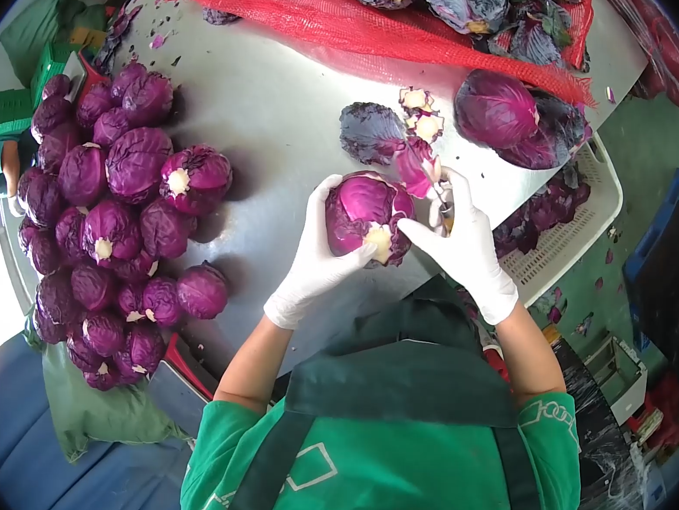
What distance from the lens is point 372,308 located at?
443 mm

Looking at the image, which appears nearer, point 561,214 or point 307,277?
point 307,277

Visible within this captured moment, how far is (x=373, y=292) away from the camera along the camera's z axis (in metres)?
0.437

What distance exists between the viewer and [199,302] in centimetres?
39.5

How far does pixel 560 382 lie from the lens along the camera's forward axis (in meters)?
0.217

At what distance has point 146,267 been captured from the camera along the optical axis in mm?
419

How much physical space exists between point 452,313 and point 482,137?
0.298m

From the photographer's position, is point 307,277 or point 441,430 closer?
point 441,430

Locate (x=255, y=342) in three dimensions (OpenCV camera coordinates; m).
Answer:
(-0.104, 0.108, 0.307)

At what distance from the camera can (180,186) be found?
0.310m

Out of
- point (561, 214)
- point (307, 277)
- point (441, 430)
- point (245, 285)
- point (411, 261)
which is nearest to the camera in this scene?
point (441, 430)

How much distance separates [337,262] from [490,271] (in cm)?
16.8

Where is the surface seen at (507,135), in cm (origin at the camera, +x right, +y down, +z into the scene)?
(23.6, -16.7, 29.3)

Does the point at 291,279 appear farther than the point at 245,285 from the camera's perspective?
No

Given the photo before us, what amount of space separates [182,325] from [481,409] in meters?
0.595

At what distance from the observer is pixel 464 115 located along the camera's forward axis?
31.3 centimetres

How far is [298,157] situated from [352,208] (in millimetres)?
159

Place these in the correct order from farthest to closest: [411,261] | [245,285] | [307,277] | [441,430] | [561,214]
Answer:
[561,214]
[245,285]
[411,261]
[307,277]
[441,430]

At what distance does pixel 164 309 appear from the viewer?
429 millimetres

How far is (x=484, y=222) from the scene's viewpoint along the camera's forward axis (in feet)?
0.834

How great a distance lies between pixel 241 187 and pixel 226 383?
309 millimetres

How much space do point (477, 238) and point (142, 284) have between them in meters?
0.589

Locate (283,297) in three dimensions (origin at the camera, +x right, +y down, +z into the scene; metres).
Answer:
(-0.066, 0.050, 0.305)
